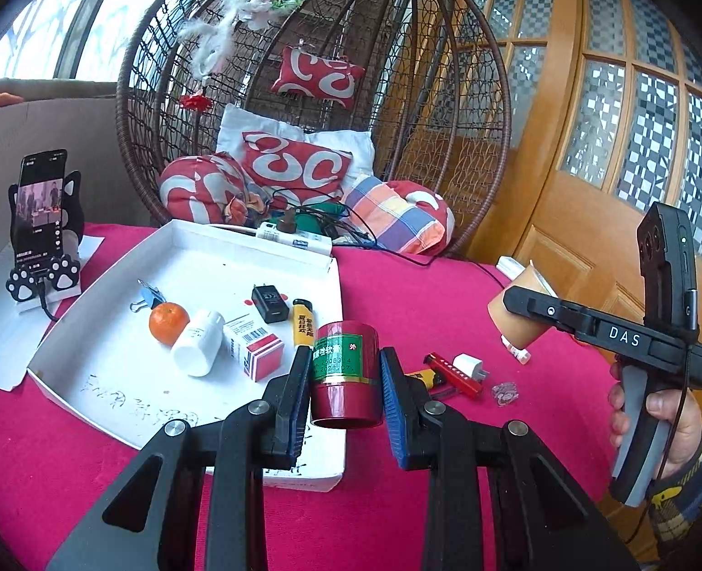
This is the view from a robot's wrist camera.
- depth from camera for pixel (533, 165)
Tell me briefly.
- From the lens, pixel (533, 165) is about 65.2cm away.
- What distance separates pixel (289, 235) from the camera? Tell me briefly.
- From the lens, pixel (289, 235) is about 44.2cm away.
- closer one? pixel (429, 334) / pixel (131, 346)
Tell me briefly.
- Checking pixel (429, 334) against pixel (131, 346), the one with less depth is pixel (131, 346).
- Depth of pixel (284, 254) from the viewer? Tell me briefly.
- Relative to the camera, pixel (284, 254) sits at a depth of 38.6cm.
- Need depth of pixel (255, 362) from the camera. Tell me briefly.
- The camera is separated from pixel (255, 362) by 21.1cm.
